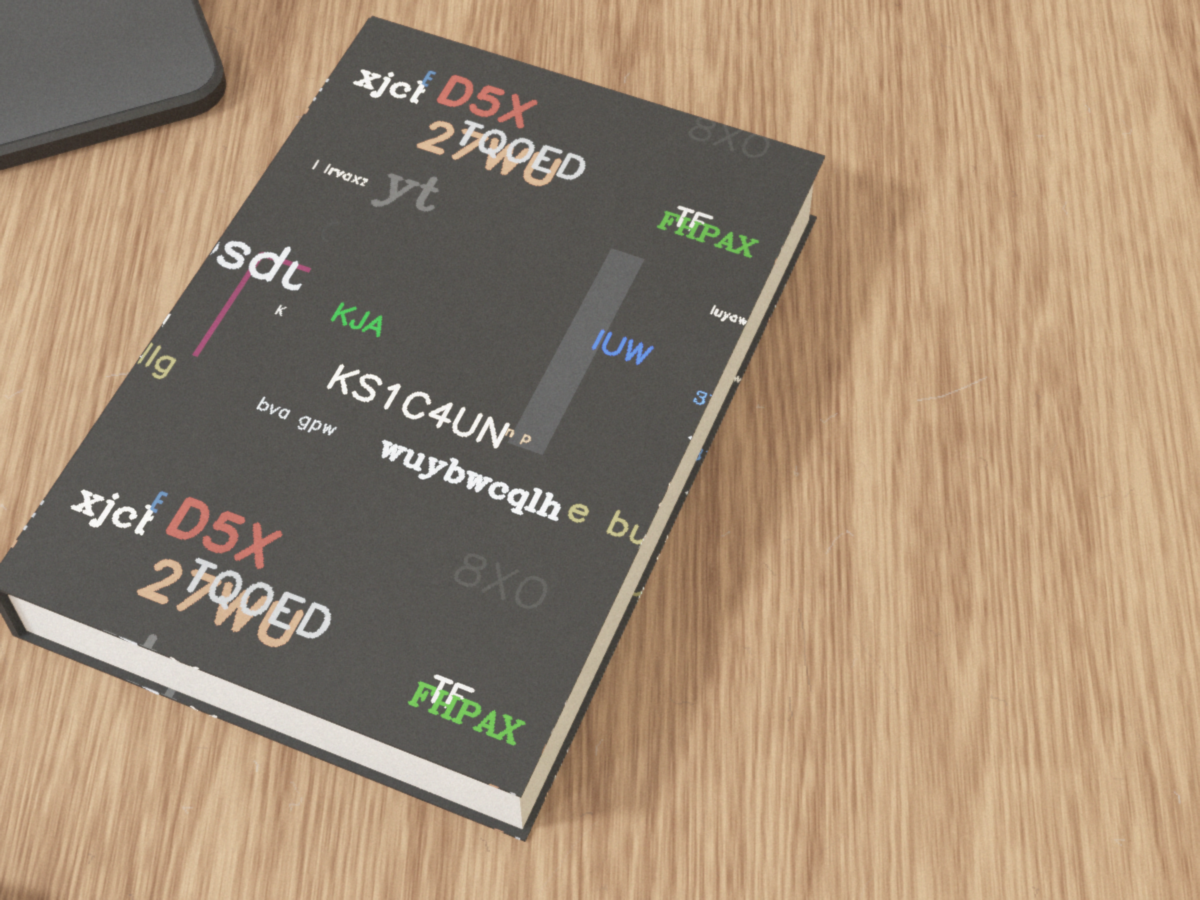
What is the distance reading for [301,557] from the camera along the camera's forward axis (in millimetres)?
406

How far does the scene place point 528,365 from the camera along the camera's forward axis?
432 mm

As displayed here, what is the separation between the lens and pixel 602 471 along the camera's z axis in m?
0.42

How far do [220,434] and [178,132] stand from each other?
0.11m

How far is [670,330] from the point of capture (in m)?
0.44

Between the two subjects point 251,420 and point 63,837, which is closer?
point 63,837

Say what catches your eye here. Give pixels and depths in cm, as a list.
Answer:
- book (422, 421): 42.4 cm

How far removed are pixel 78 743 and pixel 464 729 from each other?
8.6 centimetres

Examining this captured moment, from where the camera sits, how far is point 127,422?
0.42 meters

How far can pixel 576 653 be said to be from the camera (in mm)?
394

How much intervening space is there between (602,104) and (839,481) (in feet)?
0.36

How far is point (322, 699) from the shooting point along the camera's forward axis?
38.8cm

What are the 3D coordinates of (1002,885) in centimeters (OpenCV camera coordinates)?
(8.0, 8.7, 39.1)

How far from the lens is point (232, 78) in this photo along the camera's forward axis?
20.12 inches

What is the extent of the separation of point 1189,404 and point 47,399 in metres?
0.26

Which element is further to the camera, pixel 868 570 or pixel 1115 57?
pixel 1115 57

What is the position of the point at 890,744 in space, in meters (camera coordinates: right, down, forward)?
(0.060, 0.061, 0.408)

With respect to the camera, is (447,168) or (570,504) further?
(447,168)
